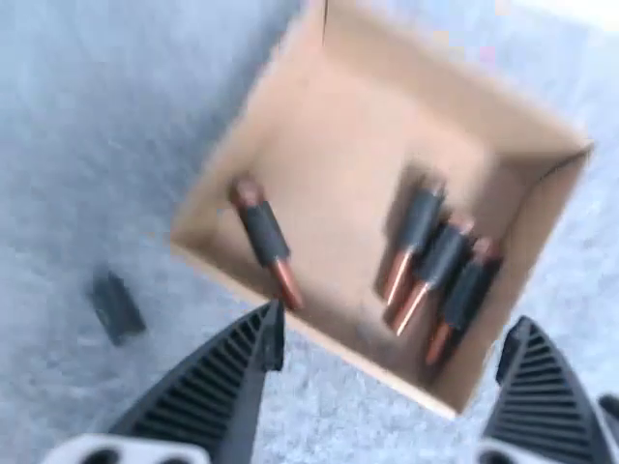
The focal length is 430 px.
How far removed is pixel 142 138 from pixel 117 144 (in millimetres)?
14

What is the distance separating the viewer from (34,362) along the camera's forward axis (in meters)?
0.233

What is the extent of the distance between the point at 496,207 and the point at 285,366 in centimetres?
15.1

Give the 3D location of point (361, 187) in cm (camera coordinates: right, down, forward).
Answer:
(2.3, -2.6, 25.3)

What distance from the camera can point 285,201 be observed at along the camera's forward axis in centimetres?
25.0

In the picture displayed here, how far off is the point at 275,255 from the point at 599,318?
0.619 ft

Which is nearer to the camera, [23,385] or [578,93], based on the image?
[23,385]

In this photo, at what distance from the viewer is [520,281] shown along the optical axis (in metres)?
0.208

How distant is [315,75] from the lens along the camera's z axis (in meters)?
0.259

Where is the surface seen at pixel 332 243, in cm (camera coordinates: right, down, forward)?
(0.6, 0.6, 24.8)

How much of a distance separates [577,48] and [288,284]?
23.1 cm

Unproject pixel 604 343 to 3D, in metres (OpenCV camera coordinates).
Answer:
(0.162, 0.063, 0.249)

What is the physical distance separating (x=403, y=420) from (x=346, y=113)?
176 millimetres

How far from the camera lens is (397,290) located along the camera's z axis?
0.792ft

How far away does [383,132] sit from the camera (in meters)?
0.257

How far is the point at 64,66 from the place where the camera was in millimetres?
251

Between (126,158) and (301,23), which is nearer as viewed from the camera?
(301,23)

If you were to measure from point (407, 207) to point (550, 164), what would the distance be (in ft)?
0.262

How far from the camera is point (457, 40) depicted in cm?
26.7

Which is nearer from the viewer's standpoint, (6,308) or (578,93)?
(6,308)

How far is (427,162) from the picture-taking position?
0.256m
